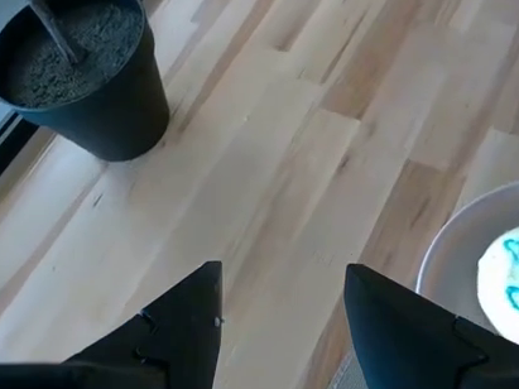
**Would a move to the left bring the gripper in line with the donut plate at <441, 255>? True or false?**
False

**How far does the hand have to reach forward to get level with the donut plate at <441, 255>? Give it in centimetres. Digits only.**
15.2

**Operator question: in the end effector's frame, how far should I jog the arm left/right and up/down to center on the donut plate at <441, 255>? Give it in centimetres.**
11.5 to the right, 6.5 down

